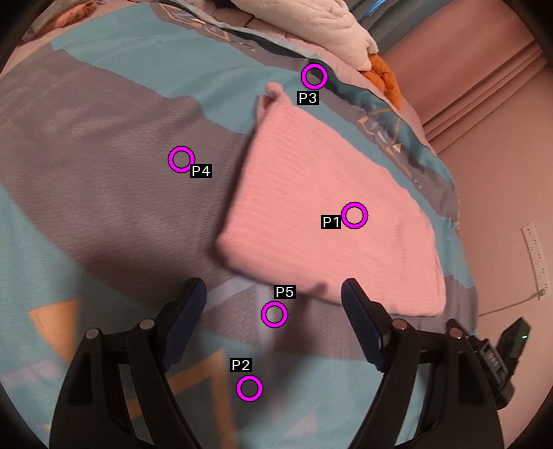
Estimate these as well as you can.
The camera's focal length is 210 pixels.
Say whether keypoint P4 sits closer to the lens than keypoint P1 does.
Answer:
yes
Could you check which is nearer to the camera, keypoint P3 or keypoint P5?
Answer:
keypoint P5
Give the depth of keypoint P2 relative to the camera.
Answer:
9.3 cm
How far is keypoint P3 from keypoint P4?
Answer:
41.3 cm
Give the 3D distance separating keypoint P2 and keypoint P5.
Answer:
4.9 cm
